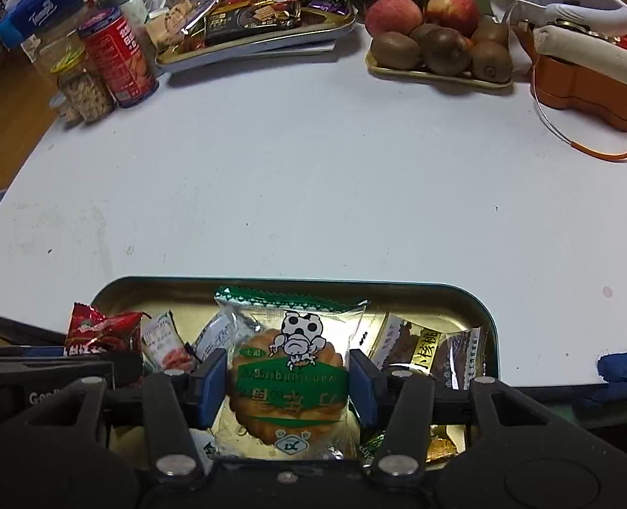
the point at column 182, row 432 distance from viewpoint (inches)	2.5
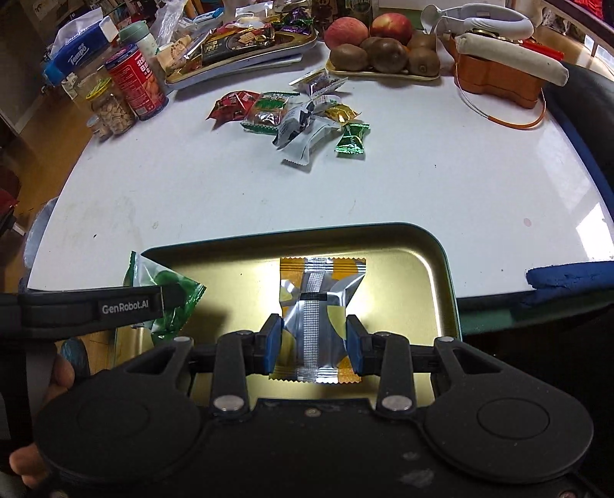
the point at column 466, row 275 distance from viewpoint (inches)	9.4
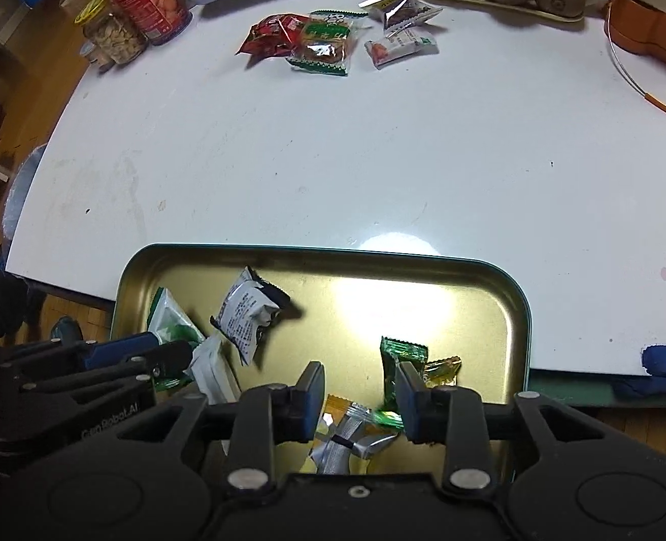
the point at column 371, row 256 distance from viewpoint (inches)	9.3
